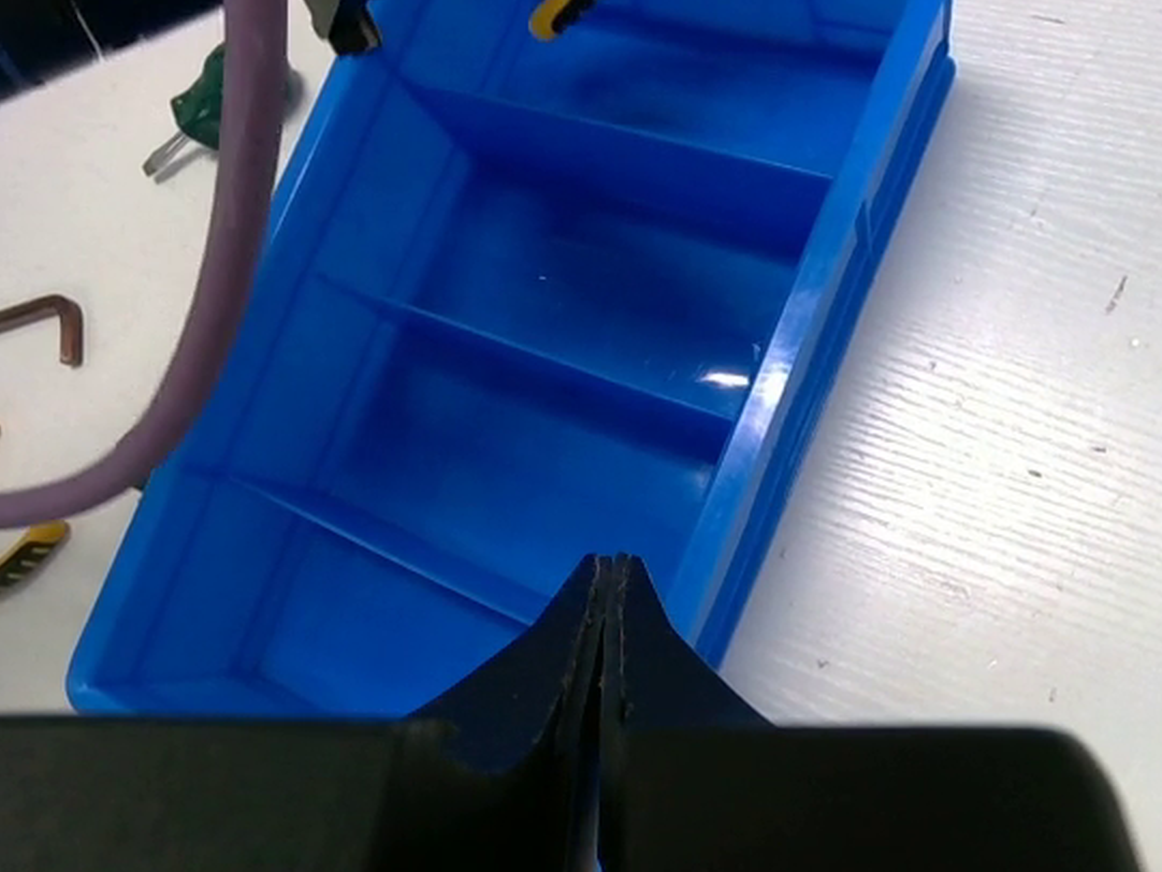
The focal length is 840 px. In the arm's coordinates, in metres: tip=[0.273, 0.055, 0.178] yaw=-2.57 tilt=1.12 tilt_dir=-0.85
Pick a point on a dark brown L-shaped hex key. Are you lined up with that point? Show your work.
Dark brown L-shaped hex key: at (54, 306)
Spot straight below the gripper: (722, 606)
Error right in the picture ≈ -0.364 m
Error up in the picture ≈ 0.161 m
Picture right, in the arm's axes = (cos(yaw), sin(yaw)) = (cos(-2.57), sin(-2.57)) = (-0.841, -0.541)
Picture up, in the arm's axes = (-sin(yaw), cos(yaw)) = (0.541, -0.841)
Move = error right × picture right + error up × picture up = -0.364 × (-0.841, -0.541) + 0.161 × (0.541, -0.841) = (0.393, 0.062) m
Goal = tip + move = (0.273, 0.055) + (0.393, 0.062) = (0.666, 0.117) m
Distance to move = √(0.393² + 0.062²) = 0.398 m
Lined up (within 0.02 m)? 0.398 ≥ 0.02, so no
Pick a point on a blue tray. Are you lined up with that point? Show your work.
Blue tray: at (565, 275)
Spot straight below the gripper: (722, 606)
Error right in the picture ≈ -0.076 m
Error up in the picture ≈ 0.138 m
Picture right, in the arm's axes = (cos(yaw), sin(yaw)) = (cos(-2.57), sin(-2.57)) = (-0.841, -0.541)
Picture up, in the arm's axes = (-sin(yaw), cos(yaw)) = (0.541, -0.841)
Move = error right × picture right + error up × picture up = -0.076 × (-0.841, -0.541) + 0.138 × (0.541, -0.841) = (0.139, -0.075) m
Goal = tip + move = (0.273, 0.055) + (0.139, -0.075) = (0.412, -0.020) m
Distance to move = √(0.139² + (-0.075)²) = 0.158 m
Lined up (within 0.02 m)? 0.158 ≥ 0.02, so no
